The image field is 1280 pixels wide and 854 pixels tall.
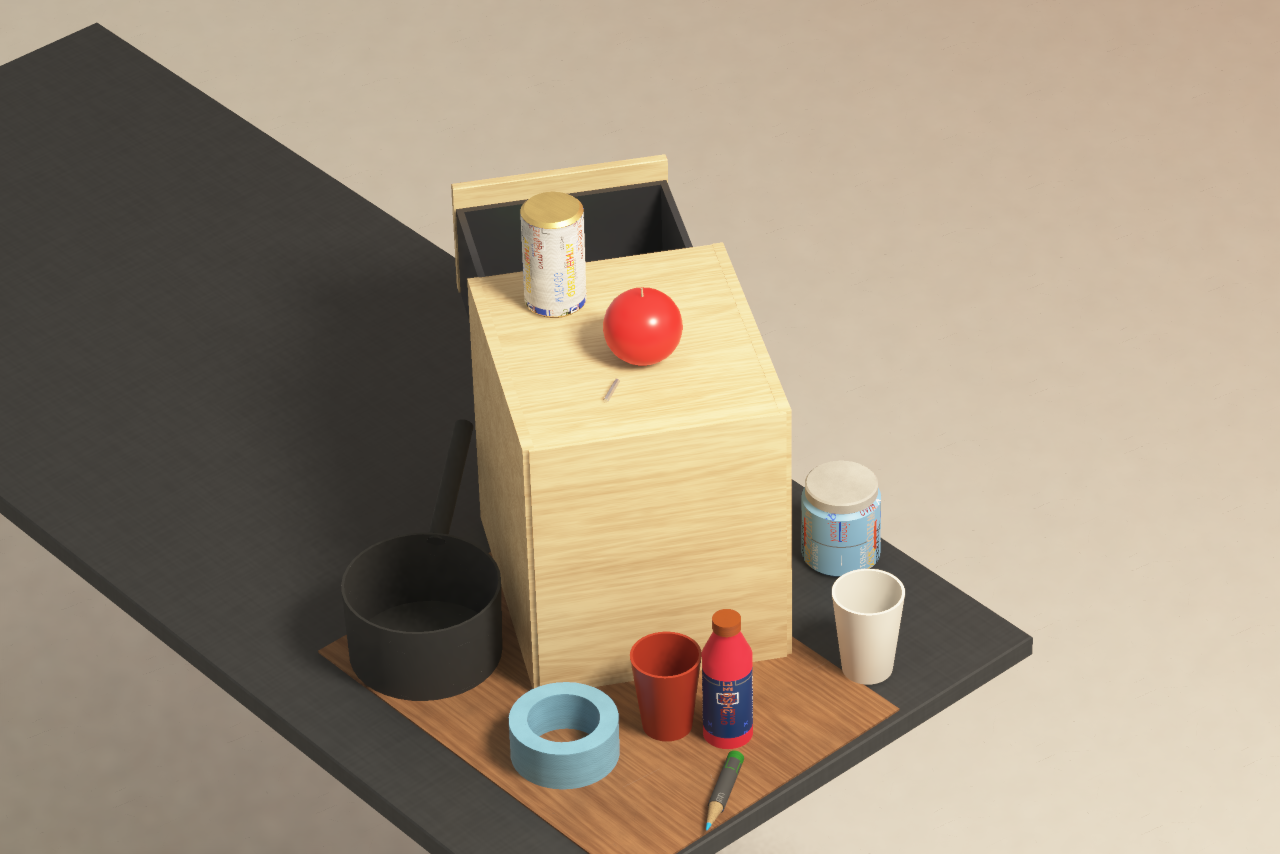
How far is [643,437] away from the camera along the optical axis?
14.557ft

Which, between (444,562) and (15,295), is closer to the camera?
(444,562)

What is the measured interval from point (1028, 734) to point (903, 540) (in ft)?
1.438

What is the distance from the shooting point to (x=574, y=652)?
4589 millimetres

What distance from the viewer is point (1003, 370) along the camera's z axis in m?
6.394

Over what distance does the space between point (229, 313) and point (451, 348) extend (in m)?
0.279

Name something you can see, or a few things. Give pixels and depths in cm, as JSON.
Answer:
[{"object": "bottle", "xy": [727, 683], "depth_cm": 448.5}, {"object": "can", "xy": [553, 254], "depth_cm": 454.6}]

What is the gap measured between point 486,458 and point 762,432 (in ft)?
1.286

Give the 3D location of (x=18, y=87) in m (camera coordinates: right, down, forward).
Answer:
(-0.799, -0.436, 5.591)

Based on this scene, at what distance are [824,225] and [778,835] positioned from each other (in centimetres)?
138.3

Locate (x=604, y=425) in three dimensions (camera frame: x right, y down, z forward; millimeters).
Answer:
(-36, -2, 4449)

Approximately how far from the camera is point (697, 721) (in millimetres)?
4576

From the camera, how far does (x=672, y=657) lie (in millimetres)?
4555

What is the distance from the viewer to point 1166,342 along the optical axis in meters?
6.440

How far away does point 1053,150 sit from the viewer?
6853 millimetres

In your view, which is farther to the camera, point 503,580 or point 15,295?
point 15,295

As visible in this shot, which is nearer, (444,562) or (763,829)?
(444,562)

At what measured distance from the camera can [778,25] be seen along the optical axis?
7.165 metres
